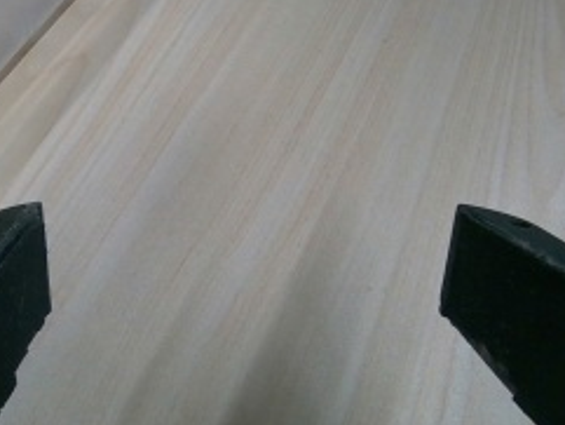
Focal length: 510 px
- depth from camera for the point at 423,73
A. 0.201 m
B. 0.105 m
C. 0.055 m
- A. 0.201 m
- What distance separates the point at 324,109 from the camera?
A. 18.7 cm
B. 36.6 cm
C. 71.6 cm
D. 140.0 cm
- A. 18.7 cm
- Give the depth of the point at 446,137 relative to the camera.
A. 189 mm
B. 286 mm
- A. 189 mm
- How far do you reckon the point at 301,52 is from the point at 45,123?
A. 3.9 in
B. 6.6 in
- A. 3.9 in
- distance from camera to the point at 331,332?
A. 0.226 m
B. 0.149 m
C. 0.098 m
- B. 0.149 m
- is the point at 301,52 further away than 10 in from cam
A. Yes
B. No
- B. No
